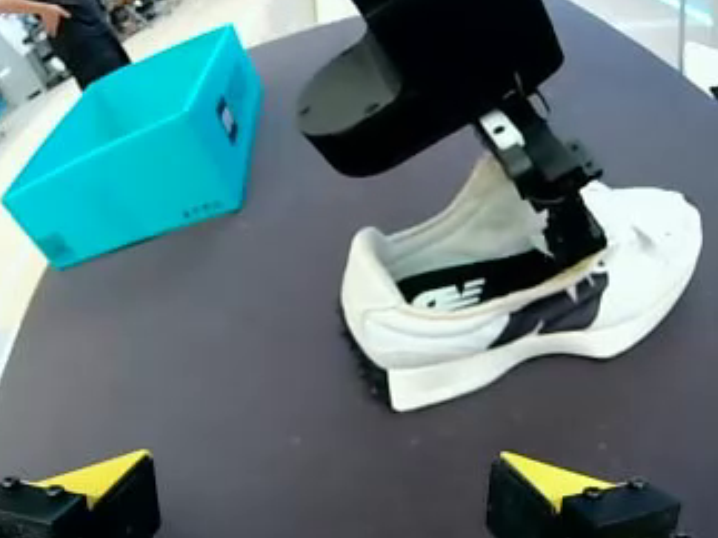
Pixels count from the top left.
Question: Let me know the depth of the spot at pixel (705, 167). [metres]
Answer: 0.396

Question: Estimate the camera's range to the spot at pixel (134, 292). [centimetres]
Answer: 48.4

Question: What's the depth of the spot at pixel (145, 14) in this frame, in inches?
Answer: 237.9

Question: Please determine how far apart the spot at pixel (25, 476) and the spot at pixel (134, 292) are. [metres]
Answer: 0.239

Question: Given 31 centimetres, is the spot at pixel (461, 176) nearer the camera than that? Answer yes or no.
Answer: No

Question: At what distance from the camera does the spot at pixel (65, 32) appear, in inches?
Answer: 64.0

